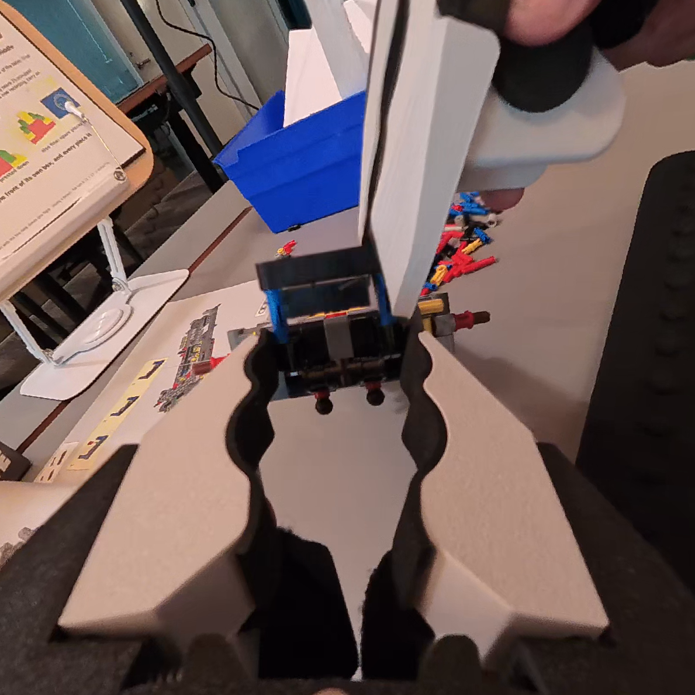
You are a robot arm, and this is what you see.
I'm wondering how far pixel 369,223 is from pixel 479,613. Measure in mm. Looks like 105 mm.
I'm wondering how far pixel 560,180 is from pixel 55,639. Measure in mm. Looks like 423 mm.
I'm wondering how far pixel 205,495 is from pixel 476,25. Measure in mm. Looks like 106 mm.
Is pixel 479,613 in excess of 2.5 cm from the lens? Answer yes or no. Yes
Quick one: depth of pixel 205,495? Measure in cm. 7.9 cm from the camera.
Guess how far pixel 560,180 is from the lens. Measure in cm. Somewhere near 38.8 cm.
